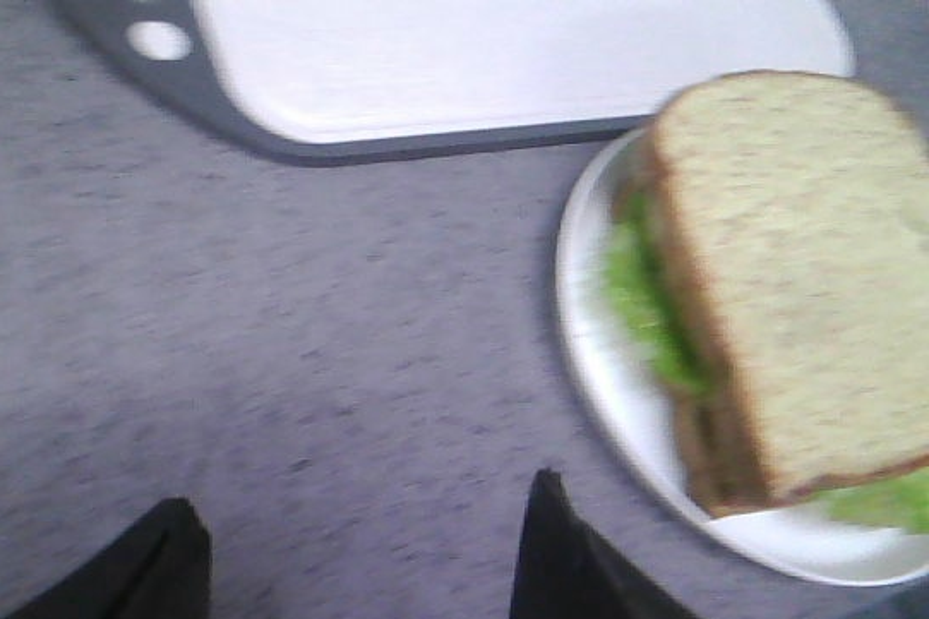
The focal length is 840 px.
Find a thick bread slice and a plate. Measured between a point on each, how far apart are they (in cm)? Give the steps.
Thick bread slice: at (785, 180), depth ≈ 27.8 cm
Plate: at (794, 540), depth ≈ 29.9 cm
Offset across the image ≈ 12.3 cm
Depth offset = 29.9 − 27.8 = 2.1 cm
Straight-line distance = √(offset across the image² + depth offset²) = √(12.3² + 2.1²) = 12.5 cm
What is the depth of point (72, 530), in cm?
23.7
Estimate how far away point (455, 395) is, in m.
0.29
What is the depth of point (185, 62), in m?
0.29
